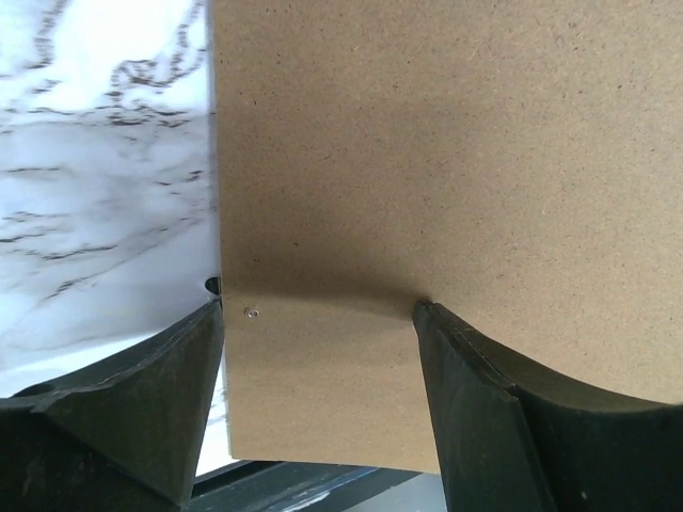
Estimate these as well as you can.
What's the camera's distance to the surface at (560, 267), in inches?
Approximately 5.9 inches
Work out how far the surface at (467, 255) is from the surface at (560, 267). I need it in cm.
Approximately 3.6 centimeters
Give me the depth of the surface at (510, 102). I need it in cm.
Approximately 11.7 centimeters
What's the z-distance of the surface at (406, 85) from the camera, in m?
Approximately 0.112 meters
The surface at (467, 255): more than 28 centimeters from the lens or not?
No
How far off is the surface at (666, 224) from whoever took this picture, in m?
Approximately 0.144 meters
